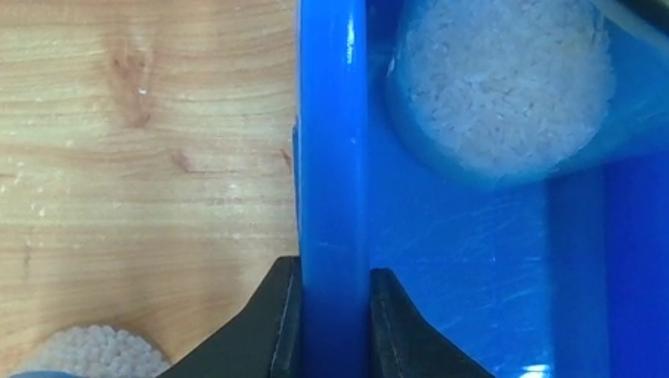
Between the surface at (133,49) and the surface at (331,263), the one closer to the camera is the surface at (331,263).
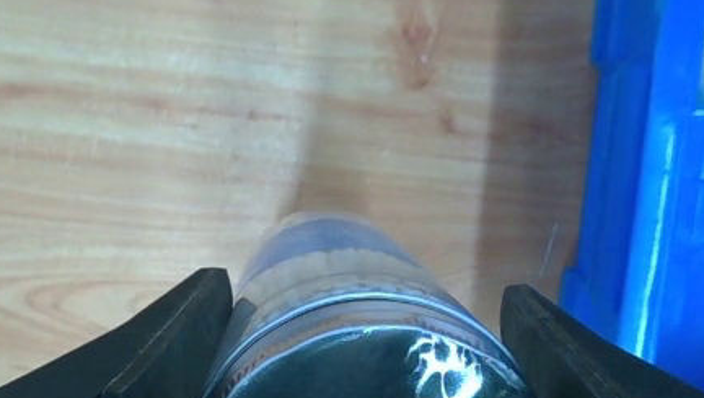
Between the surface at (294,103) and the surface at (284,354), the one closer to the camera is the surface at (284,354).
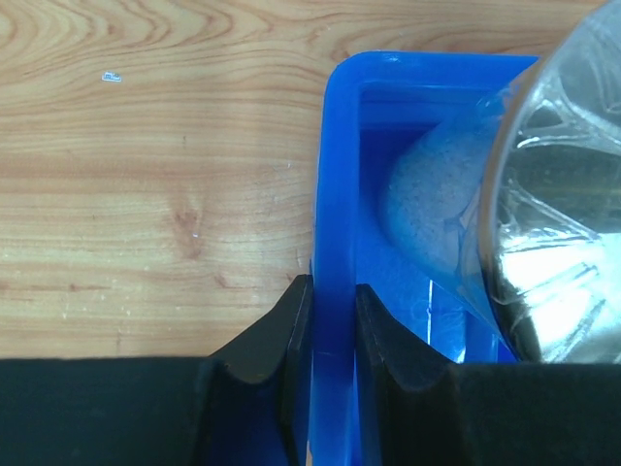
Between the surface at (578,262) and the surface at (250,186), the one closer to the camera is the surface at (578,262).
